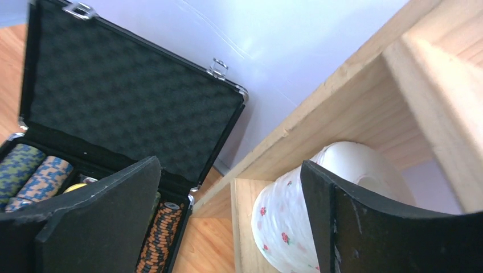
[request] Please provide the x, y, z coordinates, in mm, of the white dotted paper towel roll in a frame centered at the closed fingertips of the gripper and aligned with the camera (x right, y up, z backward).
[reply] (44, -63, -73)
